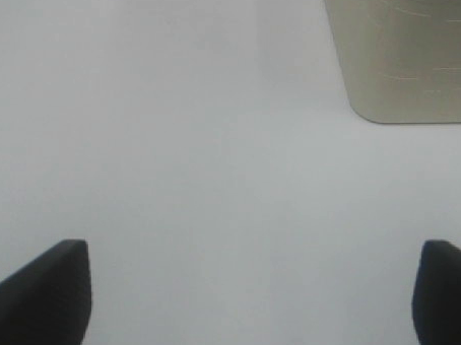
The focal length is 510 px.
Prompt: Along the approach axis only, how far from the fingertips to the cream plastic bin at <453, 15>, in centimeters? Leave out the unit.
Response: 28.9

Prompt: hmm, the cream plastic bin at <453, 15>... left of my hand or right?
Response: right

